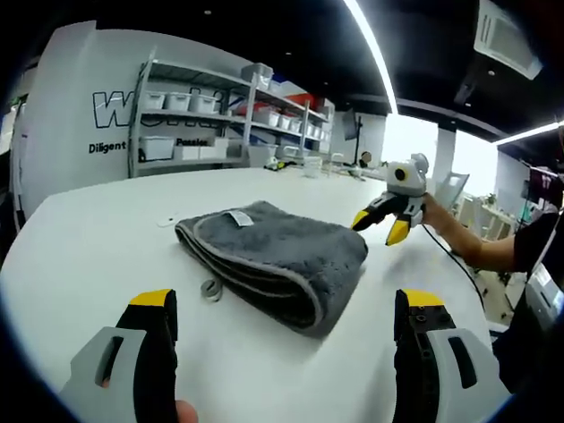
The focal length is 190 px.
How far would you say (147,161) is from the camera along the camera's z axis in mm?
1663

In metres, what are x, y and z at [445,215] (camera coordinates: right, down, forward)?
(0.339, 0.008, 0.286)

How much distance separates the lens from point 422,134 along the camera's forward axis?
4.222 metres

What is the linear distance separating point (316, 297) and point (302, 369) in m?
0.066

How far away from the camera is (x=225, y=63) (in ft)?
7.663

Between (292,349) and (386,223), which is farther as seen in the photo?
(386,223)

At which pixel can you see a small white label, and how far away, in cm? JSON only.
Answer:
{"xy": [237, 217], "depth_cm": 27.0}

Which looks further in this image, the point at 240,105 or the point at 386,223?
the point at 240,105

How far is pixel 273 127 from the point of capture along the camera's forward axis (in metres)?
2.907

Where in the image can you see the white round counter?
[85,255]

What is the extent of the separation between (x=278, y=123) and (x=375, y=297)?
10.721 ft

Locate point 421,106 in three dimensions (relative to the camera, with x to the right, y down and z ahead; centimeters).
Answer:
(363.1, -273.6, 339.2)

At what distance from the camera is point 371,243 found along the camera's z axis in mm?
355

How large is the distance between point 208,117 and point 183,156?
537 millimetres

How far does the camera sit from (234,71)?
8.322ft

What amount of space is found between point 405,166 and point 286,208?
1.036ft

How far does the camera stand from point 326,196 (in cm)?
72.0

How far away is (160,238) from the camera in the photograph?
272 millimetres

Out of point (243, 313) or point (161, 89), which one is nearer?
point (243, 313)
